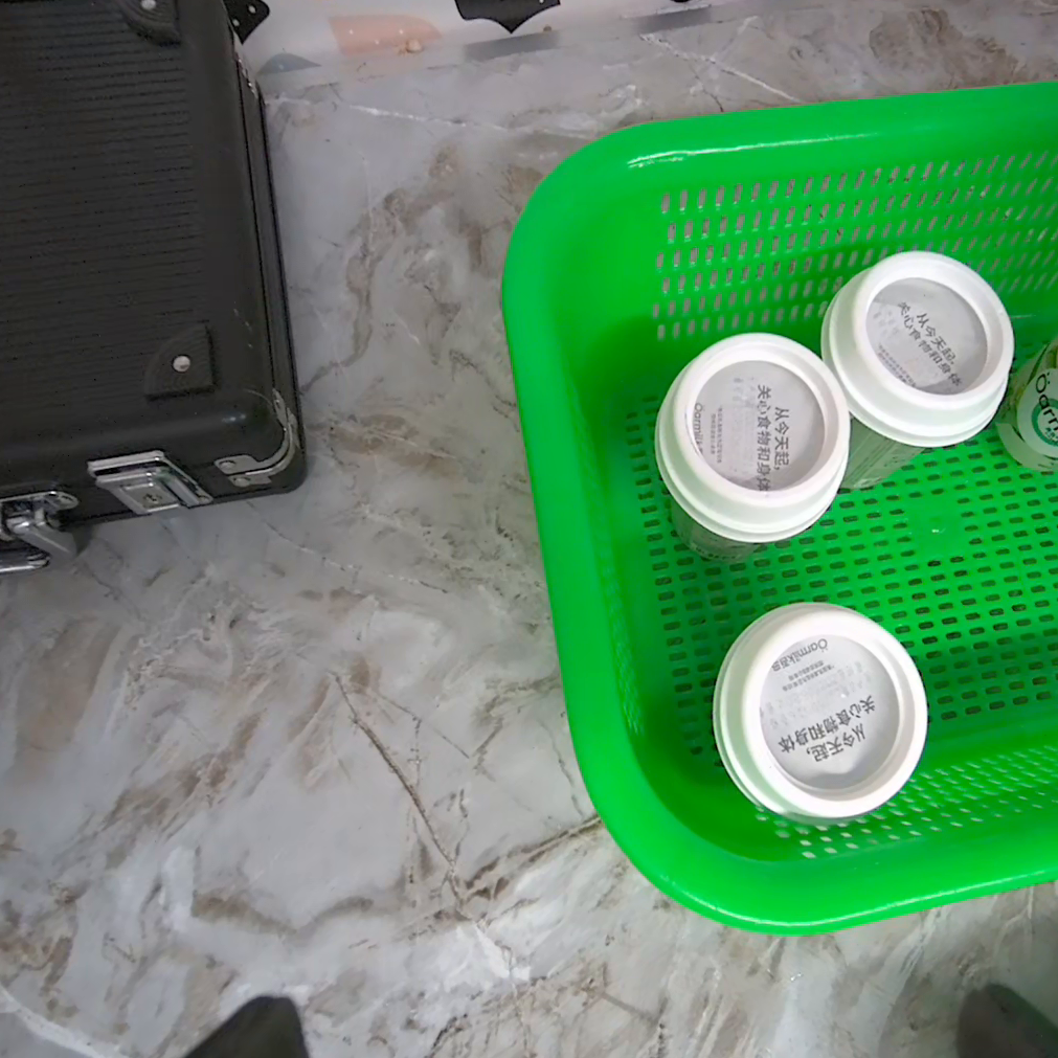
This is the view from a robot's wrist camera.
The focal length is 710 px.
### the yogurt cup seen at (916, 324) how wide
It's about 6 cm across.

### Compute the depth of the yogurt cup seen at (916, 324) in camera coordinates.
Roughly 27 cm.

